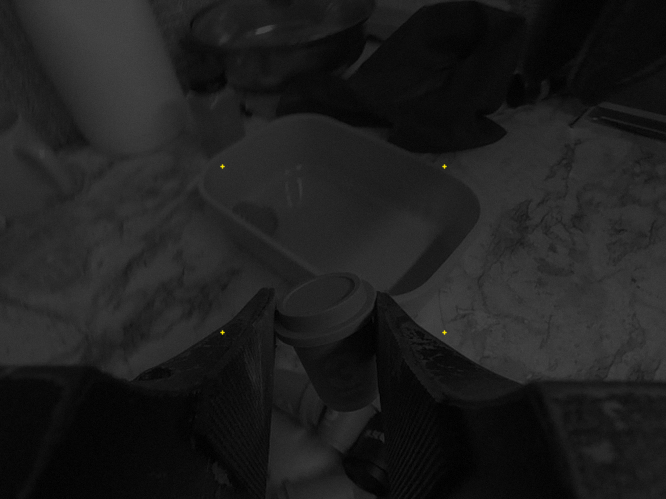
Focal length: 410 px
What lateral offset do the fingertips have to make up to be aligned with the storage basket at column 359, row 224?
3.3 cm to the right

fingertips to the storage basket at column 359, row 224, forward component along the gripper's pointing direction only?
20.4 cm

